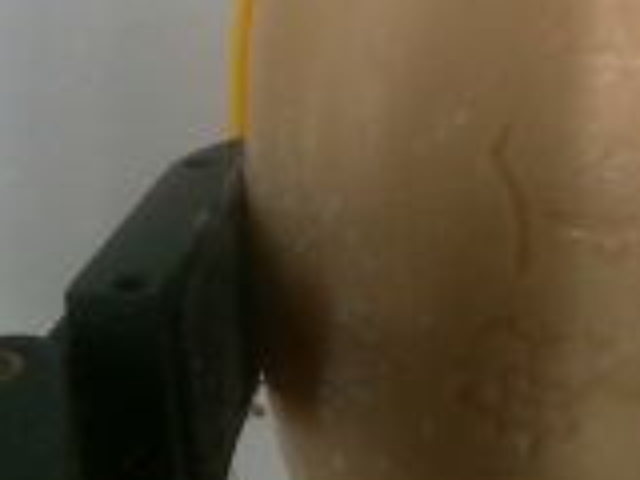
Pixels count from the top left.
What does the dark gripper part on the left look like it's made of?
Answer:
Probably dark plastic
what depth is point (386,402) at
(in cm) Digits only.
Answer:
7.9
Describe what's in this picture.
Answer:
A dark gripper finger is pressed up against a large, rounded, tan object with a shiny, marked surface, in front of a plain grey background.
